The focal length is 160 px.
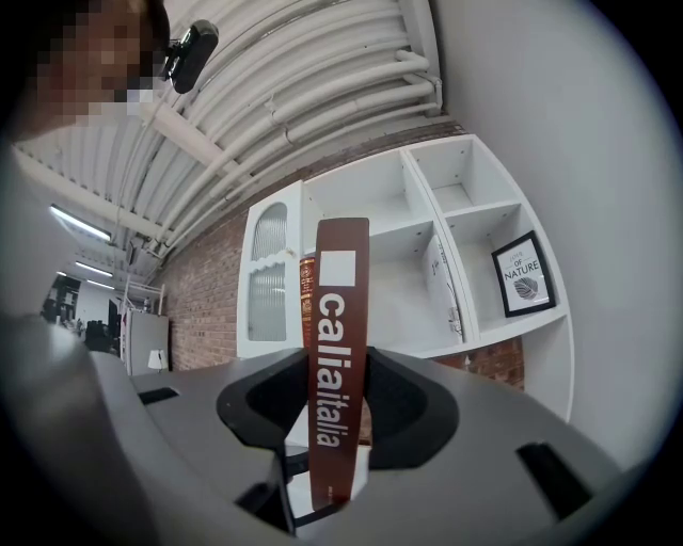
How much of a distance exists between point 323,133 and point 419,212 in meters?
0.949

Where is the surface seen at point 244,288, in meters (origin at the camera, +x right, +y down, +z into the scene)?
(-0.361, 0.066, 0.541)

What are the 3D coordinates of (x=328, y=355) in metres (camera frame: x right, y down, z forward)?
(-0.009, 0.052, 0.092)

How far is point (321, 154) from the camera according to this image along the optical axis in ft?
3.567

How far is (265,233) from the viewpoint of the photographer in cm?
58.4

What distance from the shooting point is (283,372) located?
7.1 cm

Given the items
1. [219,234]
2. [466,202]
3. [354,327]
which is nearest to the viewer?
[354,327]

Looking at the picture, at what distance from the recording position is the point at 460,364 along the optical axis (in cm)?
48.8

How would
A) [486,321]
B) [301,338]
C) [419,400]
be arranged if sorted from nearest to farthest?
[419,400], [301,338], [486,321]

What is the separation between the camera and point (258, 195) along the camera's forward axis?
1.289m

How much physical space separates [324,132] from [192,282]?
6.450 feet

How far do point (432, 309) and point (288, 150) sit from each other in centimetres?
134.7

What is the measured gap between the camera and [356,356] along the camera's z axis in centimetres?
9.0

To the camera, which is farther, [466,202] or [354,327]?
[466,202]

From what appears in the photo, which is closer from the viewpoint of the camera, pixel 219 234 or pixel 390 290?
pixel 390 290

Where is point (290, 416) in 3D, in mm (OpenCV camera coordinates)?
(-31, 87, 74)

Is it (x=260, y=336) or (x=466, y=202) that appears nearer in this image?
(x=260, y=336)

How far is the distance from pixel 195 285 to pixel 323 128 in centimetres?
188.3

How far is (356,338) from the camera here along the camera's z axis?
91 mm

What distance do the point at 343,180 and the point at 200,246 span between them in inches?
77.35

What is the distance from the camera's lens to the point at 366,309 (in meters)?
0.094

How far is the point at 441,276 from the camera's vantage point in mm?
371

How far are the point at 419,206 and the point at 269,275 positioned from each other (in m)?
0.541
